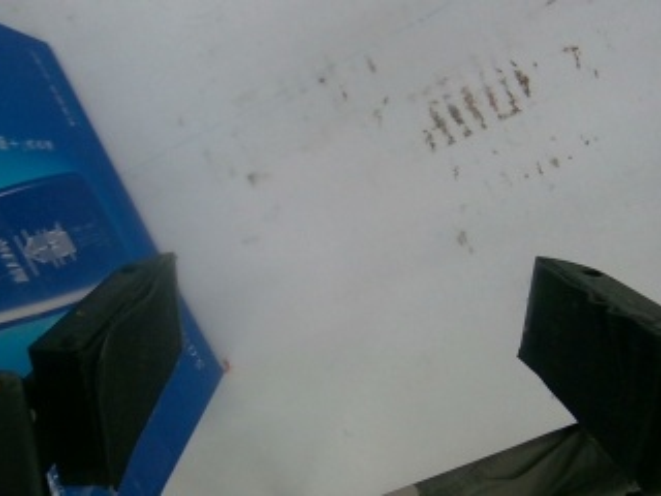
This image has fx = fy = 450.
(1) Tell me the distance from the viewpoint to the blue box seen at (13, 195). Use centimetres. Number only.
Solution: 18.5
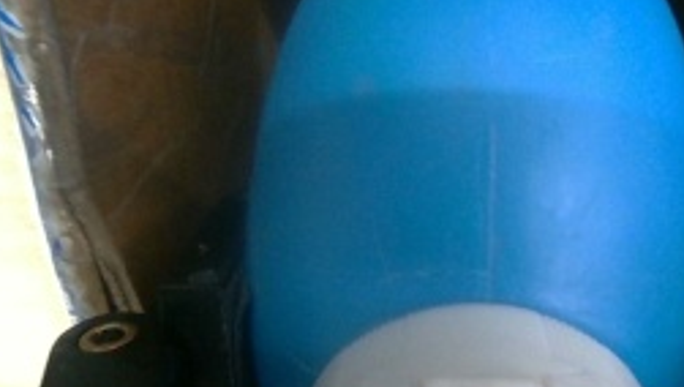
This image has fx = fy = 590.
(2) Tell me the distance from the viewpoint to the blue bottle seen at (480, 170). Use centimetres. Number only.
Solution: 6.4
